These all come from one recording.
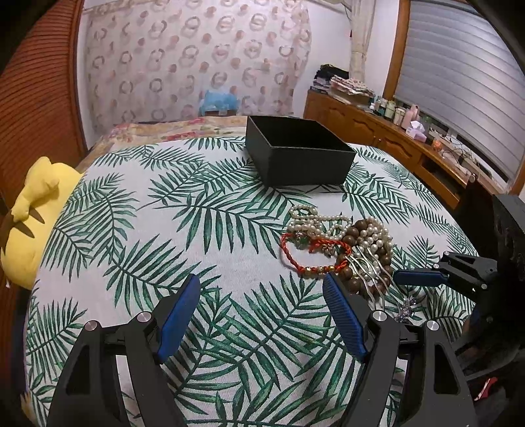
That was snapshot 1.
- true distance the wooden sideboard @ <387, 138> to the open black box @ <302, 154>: 138 cm
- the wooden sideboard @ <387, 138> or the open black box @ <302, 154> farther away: The wooden sideboard
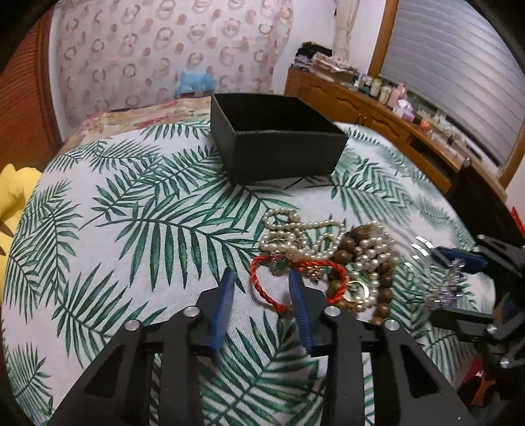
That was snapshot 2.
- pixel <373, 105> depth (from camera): 107 cm
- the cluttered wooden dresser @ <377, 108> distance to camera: 105 cm
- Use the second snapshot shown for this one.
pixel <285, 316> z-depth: 12 cm
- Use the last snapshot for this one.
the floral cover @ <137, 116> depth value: 92 cm
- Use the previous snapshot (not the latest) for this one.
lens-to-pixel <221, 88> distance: 168 cm
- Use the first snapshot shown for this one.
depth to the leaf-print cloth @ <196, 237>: 19 cm
